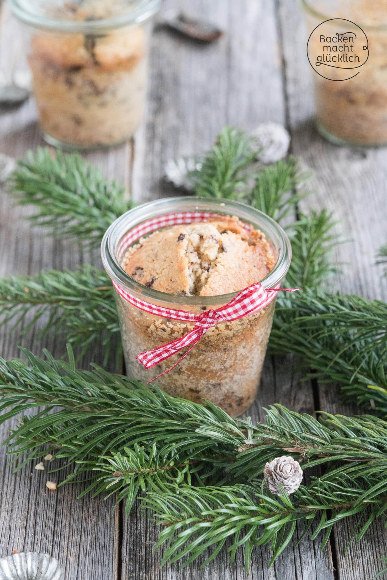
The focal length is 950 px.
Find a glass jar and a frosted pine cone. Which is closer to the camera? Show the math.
Glass jar: at (221, 343), depth ≈ 42.2 cm
Frosted pine cone: at (270, 141), depth ≈ 59.6 cm
Comparison: 42.2 < 59.6
Closer to the camera: glass jar
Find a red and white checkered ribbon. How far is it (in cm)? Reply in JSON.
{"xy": [202, 319], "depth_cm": 40.7}
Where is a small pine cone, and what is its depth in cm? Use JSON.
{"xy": [283, 474], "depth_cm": 39.8}
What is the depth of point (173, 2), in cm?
77.6
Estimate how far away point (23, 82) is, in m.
0.703
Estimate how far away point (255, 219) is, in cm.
45.7
